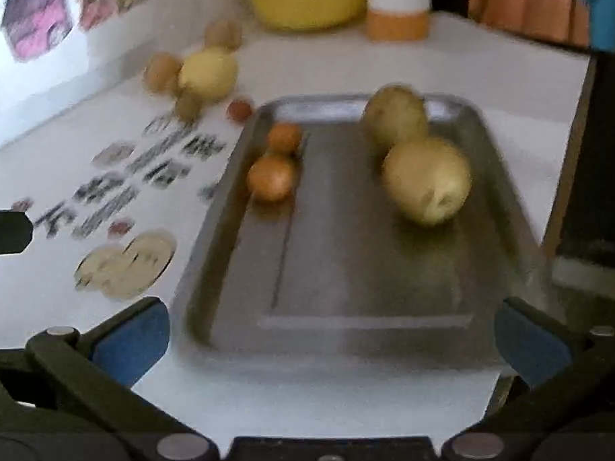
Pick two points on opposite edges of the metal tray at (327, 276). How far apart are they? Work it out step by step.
True span ≈ 20.5 cm
Edge pixels: (201, 231), (531, 232)
Apparent span = √((531 - 201)² + (232 - 231)²) = 330 px
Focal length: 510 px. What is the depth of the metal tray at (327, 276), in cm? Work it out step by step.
Depth = focal length · true span / apparent span = 510 · 20.5 / 330 = 31.7 cm
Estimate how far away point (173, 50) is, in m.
0.62
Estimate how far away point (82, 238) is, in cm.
33.2
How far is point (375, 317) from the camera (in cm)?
26.3
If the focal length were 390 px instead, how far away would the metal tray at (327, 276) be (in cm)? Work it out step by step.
Depth = focal length · true span / apparent span = 390 · 20.5 / 330 = 24.2 cm
